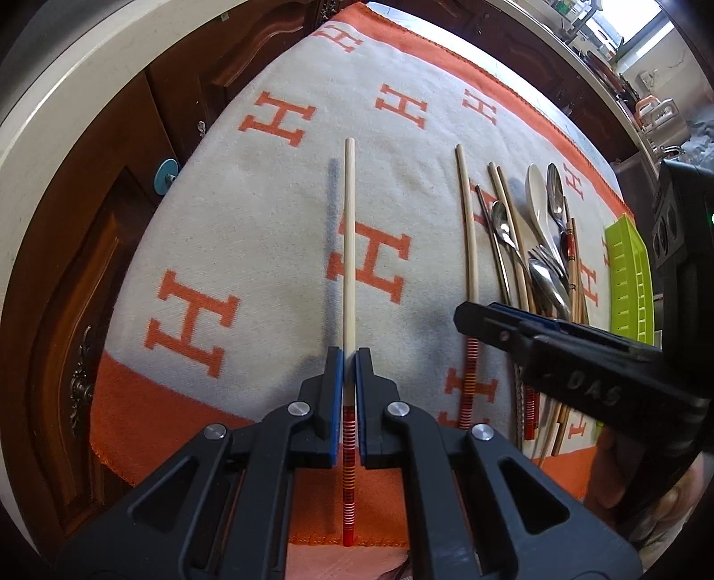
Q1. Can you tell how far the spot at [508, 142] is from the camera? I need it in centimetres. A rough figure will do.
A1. 23 cm

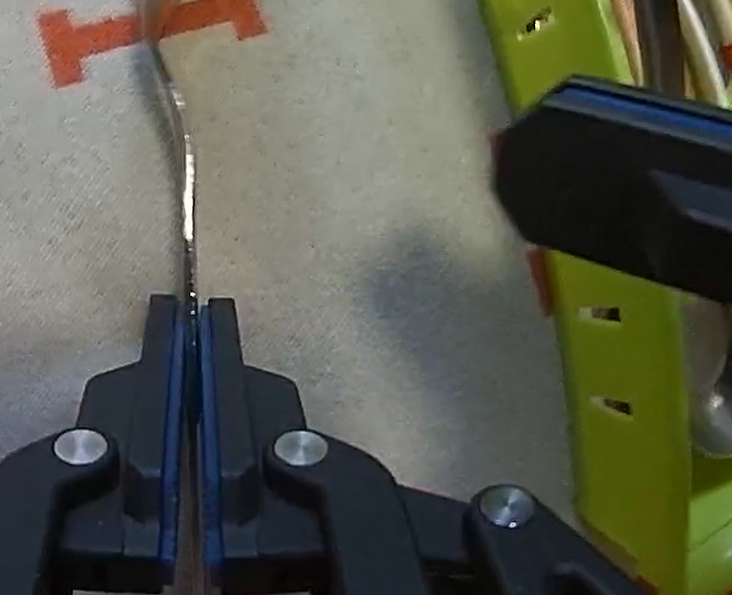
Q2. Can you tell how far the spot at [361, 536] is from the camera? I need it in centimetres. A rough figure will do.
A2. 7 cm

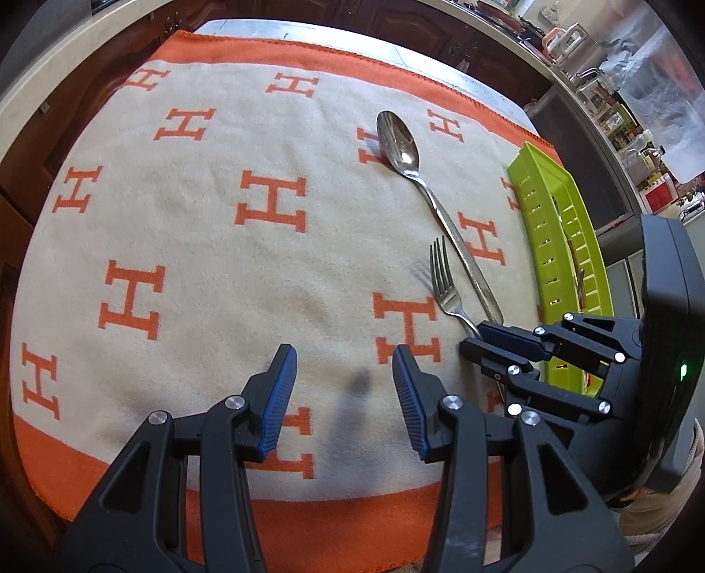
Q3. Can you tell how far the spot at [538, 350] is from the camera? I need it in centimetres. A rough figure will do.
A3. 13 cm

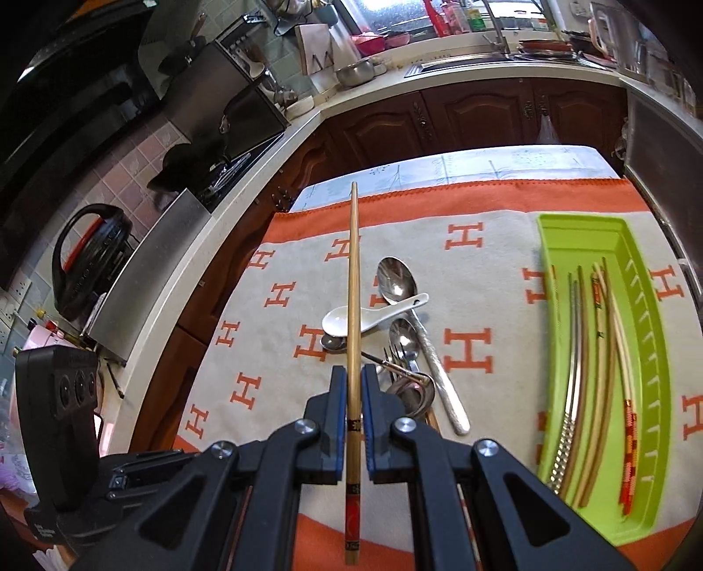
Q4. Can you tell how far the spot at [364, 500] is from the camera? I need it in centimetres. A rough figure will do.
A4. 18 cm

